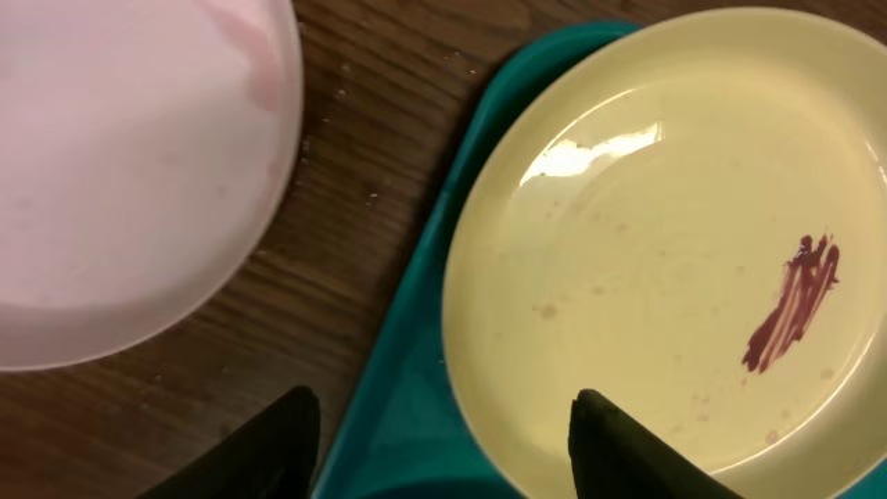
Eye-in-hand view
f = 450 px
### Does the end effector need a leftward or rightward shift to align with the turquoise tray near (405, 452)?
I'd say left.

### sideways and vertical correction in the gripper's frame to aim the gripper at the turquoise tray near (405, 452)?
The gripper should go 1.5cm left and 7.6cm down.

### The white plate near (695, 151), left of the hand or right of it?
My answer: right.

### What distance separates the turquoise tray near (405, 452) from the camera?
It's roughly 17.6cm from the lens.

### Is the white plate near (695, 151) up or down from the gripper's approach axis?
It's up in the gripper's frame.

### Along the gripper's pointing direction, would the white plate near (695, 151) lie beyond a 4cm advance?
Yes.

